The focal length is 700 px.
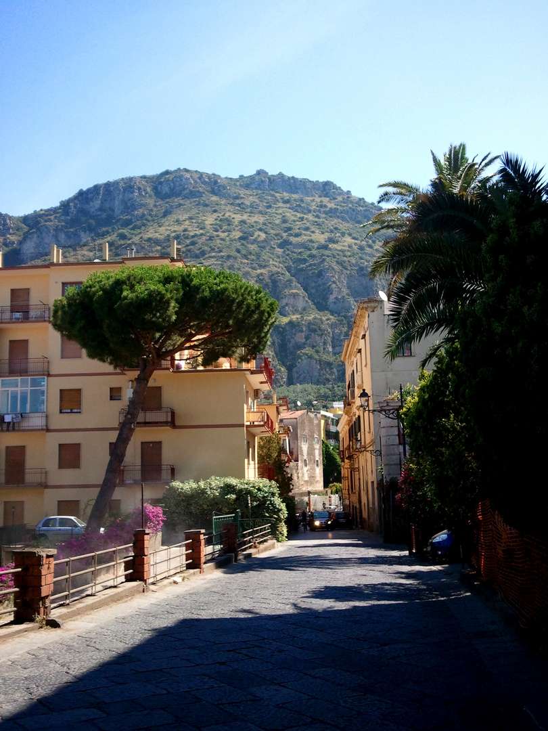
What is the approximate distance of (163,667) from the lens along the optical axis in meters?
7.21

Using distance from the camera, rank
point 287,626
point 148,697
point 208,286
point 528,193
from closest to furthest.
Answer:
point 148,697
point 287,626
point 528,193
point 208,286

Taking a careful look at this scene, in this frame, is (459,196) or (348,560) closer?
(459,196)

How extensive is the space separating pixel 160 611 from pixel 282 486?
29921mm

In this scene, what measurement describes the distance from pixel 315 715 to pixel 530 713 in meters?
1.64

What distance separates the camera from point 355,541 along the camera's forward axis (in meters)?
32.8

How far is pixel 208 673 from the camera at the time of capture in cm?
692

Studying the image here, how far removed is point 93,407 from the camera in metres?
34.7

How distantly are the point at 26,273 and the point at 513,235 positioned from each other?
32.3 meters

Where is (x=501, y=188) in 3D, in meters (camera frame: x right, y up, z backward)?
(3.77, 2.93, -11.65)

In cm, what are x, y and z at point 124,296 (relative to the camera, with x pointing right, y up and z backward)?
(-515, 237, -2427)

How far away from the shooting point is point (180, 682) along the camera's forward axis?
6.57 m

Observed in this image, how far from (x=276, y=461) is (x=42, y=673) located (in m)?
35.2

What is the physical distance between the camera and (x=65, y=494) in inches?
1340

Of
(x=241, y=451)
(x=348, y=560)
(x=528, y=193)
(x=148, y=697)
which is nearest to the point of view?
(x=148, y=697)

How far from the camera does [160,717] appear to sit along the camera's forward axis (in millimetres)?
5512

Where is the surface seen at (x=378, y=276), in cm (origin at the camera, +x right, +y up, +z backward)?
(259, 221, -1744)

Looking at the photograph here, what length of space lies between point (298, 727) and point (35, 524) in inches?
1227

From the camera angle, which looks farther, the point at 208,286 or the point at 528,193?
the point at 208,286

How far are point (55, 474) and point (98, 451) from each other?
7.79ft

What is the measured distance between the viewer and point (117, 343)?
80.0ft

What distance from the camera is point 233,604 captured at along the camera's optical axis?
11.8 meters

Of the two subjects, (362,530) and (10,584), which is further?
(362,530)
